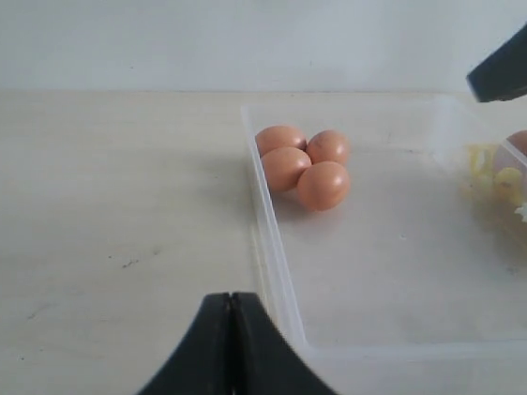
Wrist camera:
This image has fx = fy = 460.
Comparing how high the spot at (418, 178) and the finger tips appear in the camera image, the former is higher.
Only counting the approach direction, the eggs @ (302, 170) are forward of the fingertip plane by 0.294 metres.
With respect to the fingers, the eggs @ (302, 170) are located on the right.
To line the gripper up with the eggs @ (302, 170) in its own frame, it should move 0.067 metres right and 0.044 metres down.
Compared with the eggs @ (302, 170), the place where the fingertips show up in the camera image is lower.
